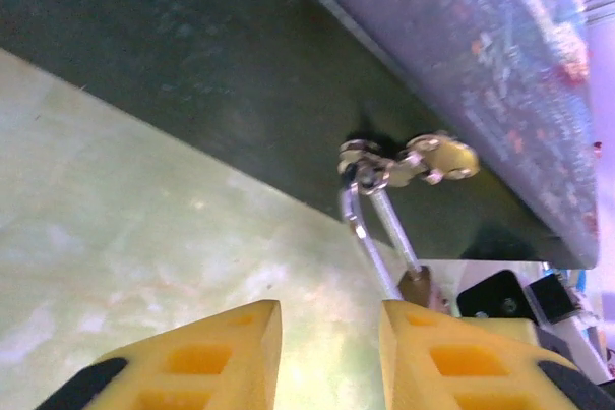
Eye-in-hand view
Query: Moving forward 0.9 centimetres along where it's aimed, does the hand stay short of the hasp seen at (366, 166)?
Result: Yes.
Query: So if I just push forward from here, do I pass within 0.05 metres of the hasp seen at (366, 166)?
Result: Yes.
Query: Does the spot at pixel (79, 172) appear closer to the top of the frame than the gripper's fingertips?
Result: Yes.
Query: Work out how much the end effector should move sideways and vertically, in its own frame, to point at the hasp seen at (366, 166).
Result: Right by 0.9 centimetres; up by 2.4 centimetres.
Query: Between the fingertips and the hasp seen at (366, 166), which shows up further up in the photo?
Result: The hasp seen at (366, 166).
